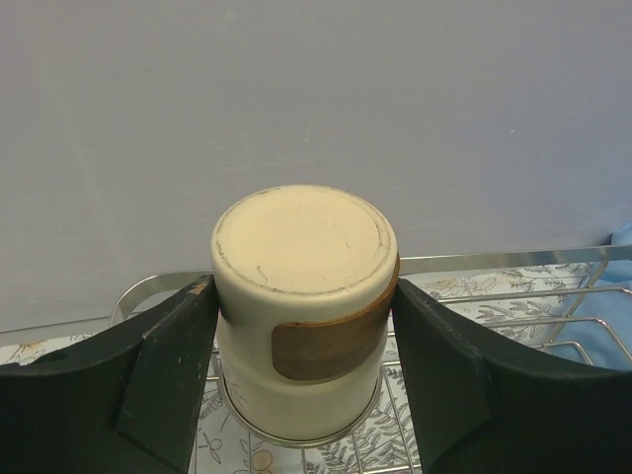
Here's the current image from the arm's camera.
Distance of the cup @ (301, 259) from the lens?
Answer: ~11.7 centimetres
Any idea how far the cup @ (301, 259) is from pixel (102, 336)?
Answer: ~5.6 centimetres
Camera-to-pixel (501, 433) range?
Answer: ~6.4 centimetres
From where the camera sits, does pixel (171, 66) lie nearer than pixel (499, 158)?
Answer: Yes
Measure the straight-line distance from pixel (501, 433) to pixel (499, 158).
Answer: ~27.1 centimetres
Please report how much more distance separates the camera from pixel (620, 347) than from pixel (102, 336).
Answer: ~16.8 centimetres
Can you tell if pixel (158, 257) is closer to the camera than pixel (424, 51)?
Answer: No
